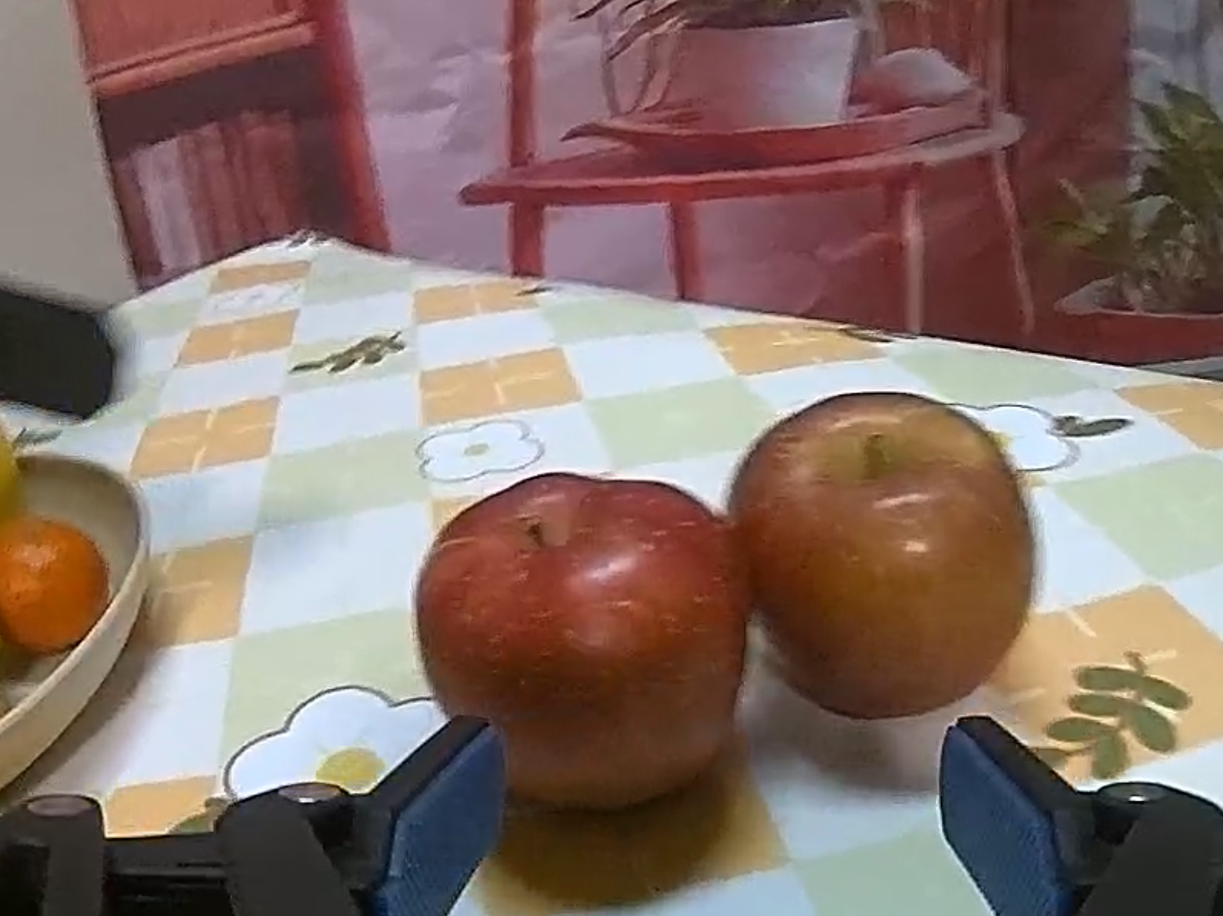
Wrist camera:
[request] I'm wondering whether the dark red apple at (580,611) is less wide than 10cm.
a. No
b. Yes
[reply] b. Yes
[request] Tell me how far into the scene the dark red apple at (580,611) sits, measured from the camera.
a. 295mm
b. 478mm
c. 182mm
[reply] c. 182mm
